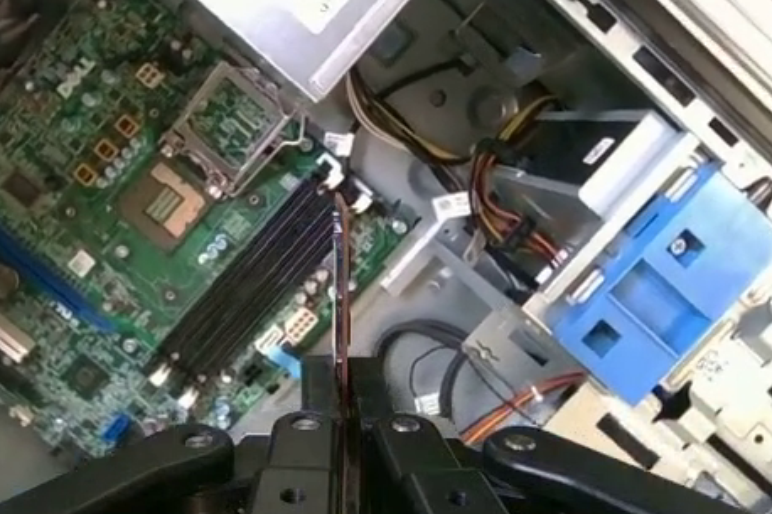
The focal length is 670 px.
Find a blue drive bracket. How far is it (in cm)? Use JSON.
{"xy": [685, 260], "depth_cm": 23.8}
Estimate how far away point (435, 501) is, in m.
0.090
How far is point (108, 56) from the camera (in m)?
0.374
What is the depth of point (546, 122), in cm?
32.8
